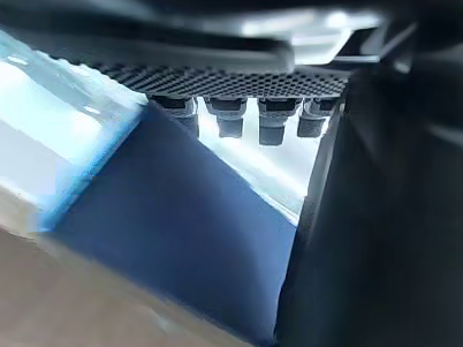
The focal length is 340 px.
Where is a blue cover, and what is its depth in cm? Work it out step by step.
Location: (183, 224)
Opposite edges: (158, 295), (226, 164)
Size in pixels = sqrt((226 - 158)^2 + (295 - 164)^2) = 148 px
Actual size: about 4.0 cm
Depth = focal length * actual size / size in pixels = 340 * 4.0 / 148 = 9.2 cm
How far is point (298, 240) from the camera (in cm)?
7.2
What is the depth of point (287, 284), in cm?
7.5
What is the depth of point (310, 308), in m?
0.062
